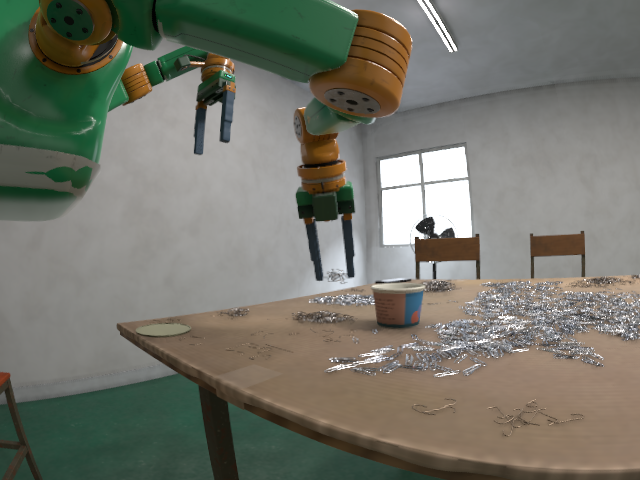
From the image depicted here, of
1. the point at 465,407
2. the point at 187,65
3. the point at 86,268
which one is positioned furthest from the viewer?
the point at 86,268

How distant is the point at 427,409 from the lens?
0.743 ft

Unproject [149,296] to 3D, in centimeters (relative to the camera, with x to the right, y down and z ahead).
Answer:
(-119.5, 39.6, 201.3)

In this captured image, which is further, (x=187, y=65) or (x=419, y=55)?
(x=419, y=55)

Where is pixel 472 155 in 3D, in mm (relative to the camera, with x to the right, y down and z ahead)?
(1850, -1025, 3508)

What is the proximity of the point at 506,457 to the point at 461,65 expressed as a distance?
11.738 feet

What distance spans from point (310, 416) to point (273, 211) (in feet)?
9.412

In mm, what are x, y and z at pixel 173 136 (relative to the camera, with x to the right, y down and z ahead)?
(-1120, -791, 2196)

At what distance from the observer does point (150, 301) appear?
79.35 inches

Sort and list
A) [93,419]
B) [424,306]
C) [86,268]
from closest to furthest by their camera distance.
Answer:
1. [424,306]
2. [93,419]
3. [86,268]

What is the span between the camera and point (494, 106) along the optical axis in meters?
3.301

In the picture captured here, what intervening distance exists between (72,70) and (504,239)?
3870 millimetres

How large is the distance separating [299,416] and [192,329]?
35.6 cm

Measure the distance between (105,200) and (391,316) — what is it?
202.4 cm

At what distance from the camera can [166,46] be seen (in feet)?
6.832

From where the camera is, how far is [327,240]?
3.701 metres

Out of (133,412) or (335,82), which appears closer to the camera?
(335,82)

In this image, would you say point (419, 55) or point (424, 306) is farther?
point (419, 55)

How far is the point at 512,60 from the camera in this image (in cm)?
253.9

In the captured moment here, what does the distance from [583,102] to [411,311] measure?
3.959m

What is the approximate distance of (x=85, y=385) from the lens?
5.049 ft

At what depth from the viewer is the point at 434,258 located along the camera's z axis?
1.864m

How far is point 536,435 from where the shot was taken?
15.6 cm
